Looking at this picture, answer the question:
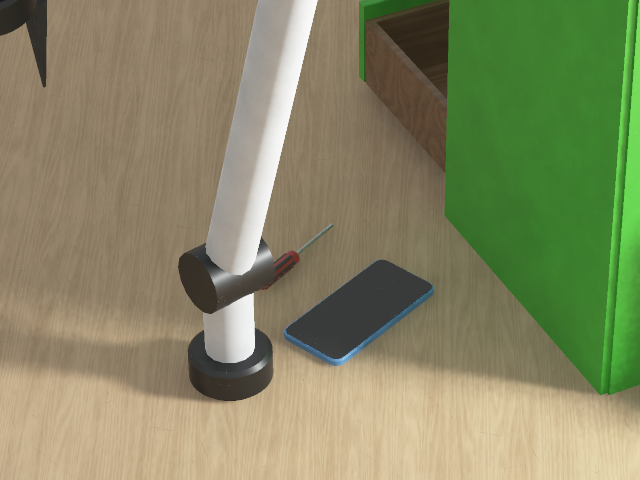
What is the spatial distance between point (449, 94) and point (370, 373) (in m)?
0.288

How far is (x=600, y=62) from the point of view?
221.9 centimetres

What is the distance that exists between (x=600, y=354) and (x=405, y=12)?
0.519 meters

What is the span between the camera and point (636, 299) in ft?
7.708

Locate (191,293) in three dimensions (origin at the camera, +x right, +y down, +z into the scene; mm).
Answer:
(-115, 48, 2359)

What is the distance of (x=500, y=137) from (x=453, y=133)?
4.11 inches

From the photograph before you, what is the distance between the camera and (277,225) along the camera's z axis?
2611mm

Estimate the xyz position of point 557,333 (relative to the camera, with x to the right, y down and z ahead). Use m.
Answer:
(0.221, 0.087, 2.454)

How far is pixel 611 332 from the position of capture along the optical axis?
2365 mm

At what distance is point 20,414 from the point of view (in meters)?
2.396

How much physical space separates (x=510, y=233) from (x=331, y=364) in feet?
0.699

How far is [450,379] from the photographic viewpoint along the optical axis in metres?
2.427

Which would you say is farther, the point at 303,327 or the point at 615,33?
the point at 303,327

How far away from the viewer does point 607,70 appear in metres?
2.212

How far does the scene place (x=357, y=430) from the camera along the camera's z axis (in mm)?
2374

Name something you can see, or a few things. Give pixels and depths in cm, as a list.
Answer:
- phone (358, 312): 249.1 cm

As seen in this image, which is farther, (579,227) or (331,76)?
(331,76)

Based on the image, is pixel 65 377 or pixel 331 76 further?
pixel 331 76
